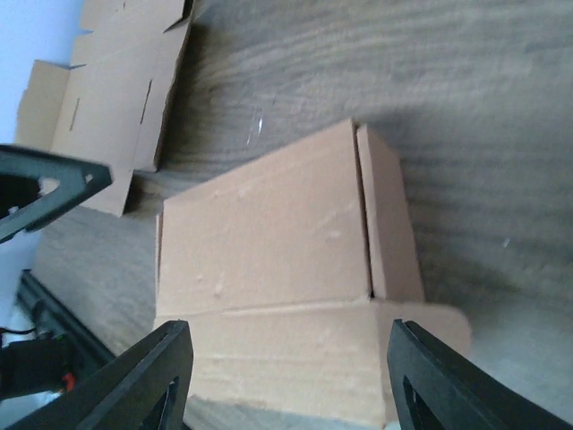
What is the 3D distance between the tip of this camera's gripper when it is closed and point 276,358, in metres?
0.090

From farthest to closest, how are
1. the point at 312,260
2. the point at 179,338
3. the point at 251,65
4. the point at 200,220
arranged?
the point at 251,65, the point at 200,220, the point at 312,260, the point at 179,338

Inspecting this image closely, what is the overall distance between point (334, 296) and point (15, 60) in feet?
2.430

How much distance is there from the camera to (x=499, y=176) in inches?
6.97

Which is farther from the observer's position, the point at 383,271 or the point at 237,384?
the point at 237,384

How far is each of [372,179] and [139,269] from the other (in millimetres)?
308

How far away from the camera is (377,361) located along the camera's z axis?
143 mm

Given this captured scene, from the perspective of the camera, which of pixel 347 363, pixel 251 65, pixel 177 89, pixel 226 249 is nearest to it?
pixel 347 363

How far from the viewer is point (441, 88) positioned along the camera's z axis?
20.4 centimetres

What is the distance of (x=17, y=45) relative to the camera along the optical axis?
0.611 meters

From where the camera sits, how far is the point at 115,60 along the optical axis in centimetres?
53.0

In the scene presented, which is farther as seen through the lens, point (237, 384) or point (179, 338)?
point (237, 384)

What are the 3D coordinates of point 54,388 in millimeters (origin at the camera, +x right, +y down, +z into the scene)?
(-280, 210, 419)

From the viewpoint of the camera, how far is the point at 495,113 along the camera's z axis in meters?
0.183

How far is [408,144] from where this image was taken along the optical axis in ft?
0.693

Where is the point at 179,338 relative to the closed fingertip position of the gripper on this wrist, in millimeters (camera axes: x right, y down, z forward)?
(-28, -4, -9)

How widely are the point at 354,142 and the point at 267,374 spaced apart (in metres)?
0.126

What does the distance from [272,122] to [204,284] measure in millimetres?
143

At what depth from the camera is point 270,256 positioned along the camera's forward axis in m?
0.196

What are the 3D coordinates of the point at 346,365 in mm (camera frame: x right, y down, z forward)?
(27, 65, 151)

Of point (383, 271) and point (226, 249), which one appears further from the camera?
point (226, 249)

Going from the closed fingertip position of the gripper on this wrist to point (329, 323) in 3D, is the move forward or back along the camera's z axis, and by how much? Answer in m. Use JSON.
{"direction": "forward", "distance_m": 0.066}

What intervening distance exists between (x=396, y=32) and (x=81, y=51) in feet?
2.050

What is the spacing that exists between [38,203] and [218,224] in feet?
0.349

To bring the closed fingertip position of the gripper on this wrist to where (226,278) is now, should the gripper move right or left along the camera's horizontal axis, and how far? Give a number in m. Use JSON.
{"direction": "left", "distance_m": 0.038}

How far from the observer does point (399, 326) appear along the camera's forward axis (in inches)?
3.49

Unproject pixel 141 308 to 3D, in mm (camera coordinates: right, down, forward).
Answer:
(-152, 100, 370)
